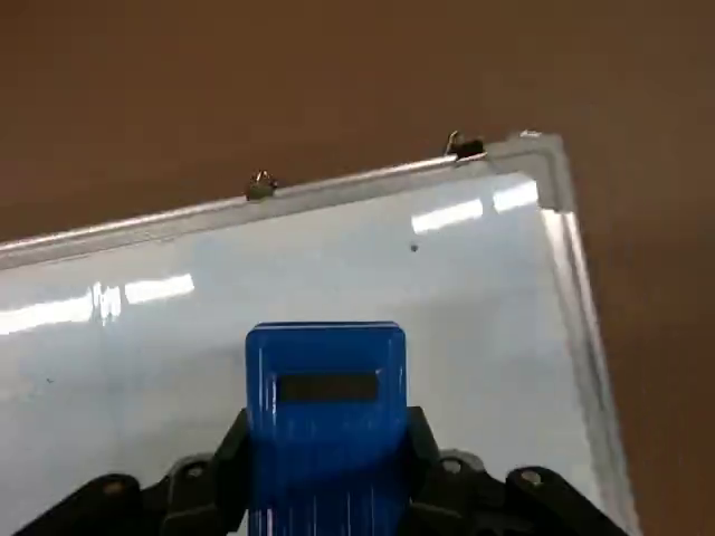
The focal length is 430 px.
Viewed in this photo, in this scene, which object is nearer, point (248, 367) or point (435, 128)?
point (248, 367)

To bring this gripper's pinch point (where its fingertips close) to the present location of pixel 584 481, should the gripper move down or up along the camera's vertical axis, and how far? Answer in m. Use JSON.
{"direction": "down", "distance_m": 0.067}

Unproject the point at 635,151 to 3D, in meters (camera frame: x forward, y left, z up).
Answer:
(0.261, -0.168, 0.072)

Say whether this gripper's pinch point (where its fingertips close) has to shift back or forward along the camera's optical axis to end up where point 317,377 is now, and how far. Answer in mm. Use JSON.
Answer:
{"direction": "back", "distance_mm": 23}

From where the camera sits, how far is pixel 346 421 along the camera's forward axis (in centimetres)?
13.2

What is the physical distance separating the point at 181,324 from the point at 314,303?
7.7 centimetres

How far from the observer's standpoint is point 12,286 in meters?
0.249

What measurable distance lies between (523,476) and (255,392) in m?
0.078

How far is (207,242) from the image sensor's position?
248 millimetres

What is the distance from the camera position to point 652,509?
10.04 inches

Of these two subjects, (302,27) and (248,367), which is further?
(302,27)

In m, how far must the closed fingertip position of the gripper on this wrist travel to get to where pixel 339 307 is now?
0.098

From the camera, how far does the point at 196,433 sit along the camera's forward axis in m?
0.247

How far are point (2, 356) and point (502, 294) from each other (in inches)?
11.42

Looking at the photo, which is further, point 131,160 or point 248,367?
point 131,160

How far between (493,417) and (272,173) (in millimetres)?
192

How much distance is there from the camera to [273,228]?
248mm

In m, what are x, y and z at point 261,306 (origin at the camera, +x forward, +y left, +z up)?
(0.248, 0.056, -0.021)

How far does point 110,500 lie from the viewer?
9.5cm

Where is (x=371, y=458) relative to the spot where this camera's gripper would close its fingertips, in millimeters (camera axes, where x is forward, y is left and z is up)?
(-24, -12, -3)

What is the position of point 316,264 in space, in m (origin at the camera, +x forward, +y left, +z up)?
(0.248, 0.024, 0.003)

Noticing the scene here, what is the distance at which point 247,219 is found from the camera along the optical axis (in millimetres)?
248

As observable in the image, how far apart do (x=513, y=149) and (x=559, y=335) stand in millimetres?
110

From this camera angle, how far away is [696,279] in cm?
25.9

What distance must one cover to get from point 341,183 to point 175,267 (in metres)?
0.106
